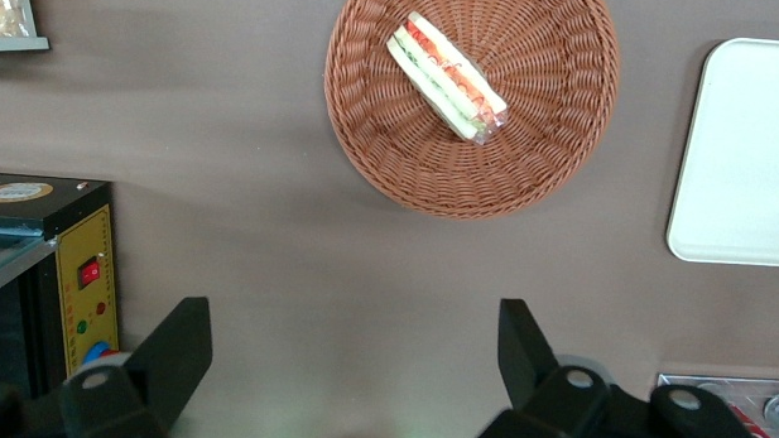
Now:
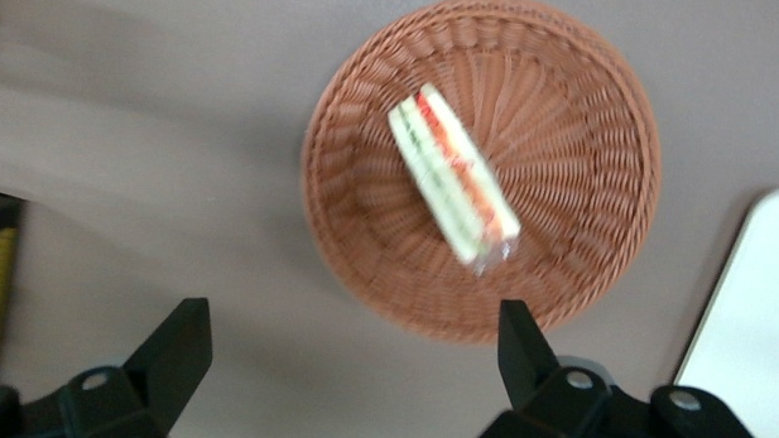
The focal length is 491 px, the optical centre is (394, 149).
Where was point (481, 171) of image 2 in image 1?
[469, 67]
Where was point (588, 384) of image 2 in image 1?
on the gripper
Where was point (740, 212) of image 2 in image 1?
[698, 65]
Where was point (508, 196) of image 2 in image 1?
[498, 90]
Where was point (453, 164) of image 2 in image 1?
[446, 68]
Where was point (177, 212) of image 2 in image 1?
[233, 165]
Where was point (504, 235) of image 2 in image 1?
[495, 112]
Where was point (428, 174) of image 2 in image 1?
[427, 80]
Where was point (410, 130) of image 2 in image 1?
[407, 51]
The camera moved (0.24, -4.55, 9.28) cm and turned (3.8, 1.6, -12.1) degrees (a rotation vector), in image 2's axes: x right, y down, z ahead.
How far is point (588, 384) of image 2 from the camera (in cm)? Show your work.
Match in image 1: it moves with the camera, so can't triangulate
Depth by eye ≈ 10.1 cm
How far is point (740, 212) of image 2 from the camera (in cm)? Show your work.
Match in image 1: (698, 65)
Lens distortion: small
Corrected for the turn = (698, 65) rotated by (-3.8, -1.6, 12.1) degrees = (685, 162)
Parallax in x = 685 − 740 = -55 px
Pixels from centre = 685 − 394 = 291 px
Depth = (focal length × move right − pixels from centre × move ahead) ÷ parallax = (491 × 0.24 − 291 × 9.28) ÷ (-55) = (117.84 − 2700.48) ÷ (-55) = -2582.64 ÷ (-55) = 47.0 cm
